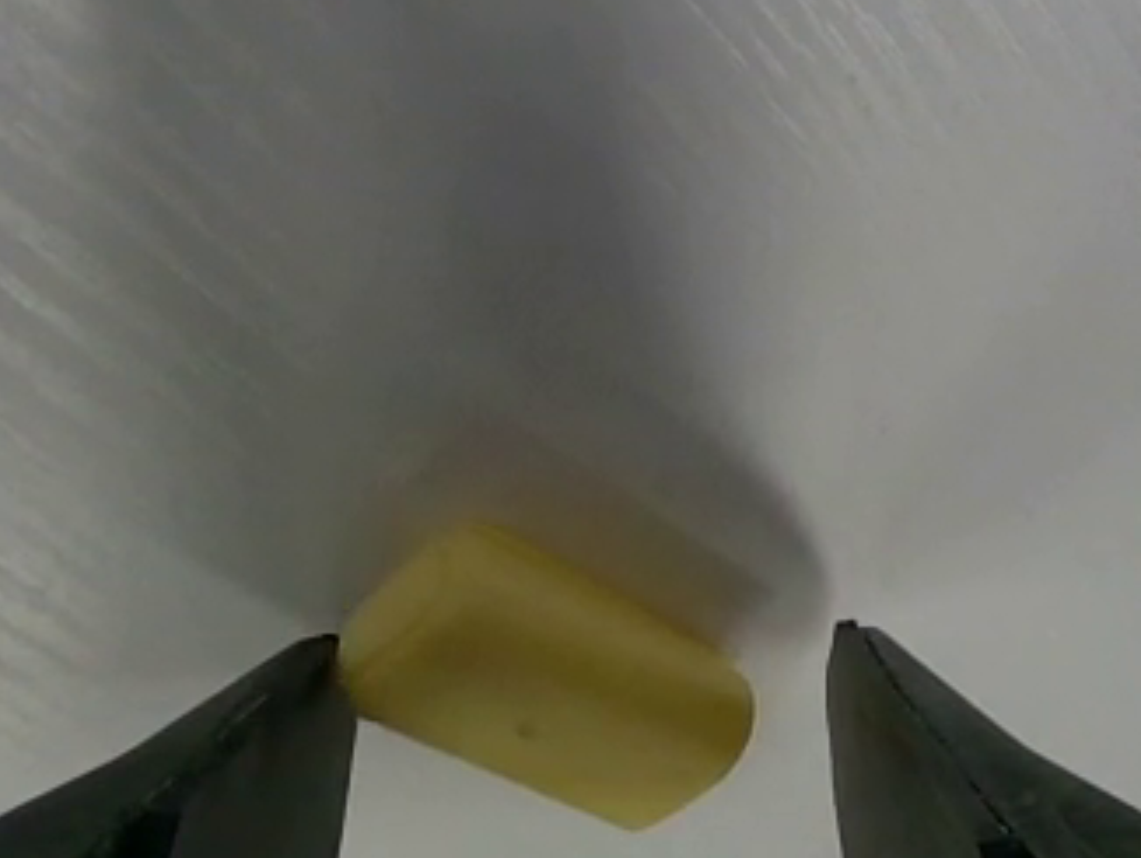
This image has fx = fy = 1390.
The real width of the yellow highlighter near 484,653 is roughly 2.2 cm.
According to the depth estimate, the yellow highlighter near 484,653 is 13.3 cm from the camera.
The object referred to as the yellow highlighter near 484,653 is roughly 4.1 cm long.
